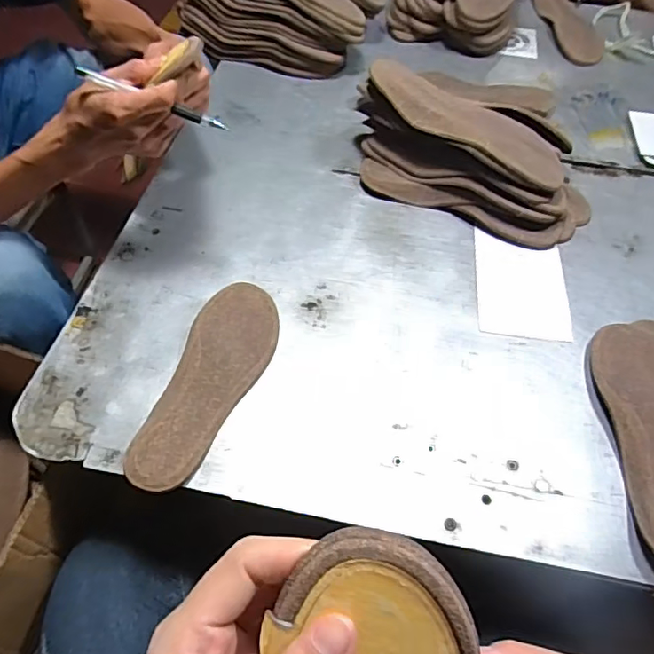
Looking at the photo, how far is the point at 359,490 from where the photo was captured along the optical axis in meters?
0.49

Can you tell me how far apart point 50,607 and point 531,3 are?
1.16 meters

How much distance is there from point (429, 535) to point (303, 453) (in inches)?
5.30

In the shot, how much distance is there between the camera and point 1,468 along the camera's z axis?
68.0 cm

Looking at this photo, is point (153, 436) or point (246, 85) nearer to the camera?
point (153, 436)

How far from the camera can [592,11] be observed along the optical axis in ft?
3.20

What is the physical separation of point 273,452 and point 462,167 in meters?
0.40

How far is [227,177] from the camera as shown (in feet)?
2.37

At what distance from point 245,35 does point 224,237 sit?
37.7cm

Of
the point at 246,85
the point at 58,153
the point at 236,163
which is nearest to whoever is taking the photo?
the point at 58,153

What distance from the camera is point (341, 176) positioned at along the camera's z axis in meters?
0.73

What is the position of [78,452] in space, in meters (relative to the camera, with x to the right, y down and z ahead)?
(-0.228, 0.115, 0.494)

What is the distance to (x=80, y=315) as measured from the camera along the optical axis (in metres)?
0.58

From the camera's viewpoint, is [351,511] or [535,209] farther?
[535,209]

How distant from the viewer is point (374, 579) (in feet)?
0.62

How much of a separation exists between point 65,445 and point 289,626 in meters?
0.38

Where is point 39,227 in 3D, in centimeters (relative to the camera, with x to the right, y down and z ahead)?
(-56.9, -19.6, 107.8)

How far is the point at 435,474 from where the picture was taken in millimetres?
497

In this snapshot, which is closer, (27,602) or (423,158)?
(27,602)

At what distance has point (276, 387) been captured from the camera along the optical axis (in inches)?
21.32

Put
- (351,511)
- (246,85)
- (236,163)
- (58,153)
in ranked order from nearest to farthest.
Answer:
1. (351,511)
2. (58,153)
3. (236,163)
4. (246,85)

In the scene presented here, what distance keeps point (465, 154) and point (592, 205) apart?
0.20 meters

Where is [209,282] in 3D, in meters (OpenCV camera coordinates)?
(-0.133, -0.050, 0.616)
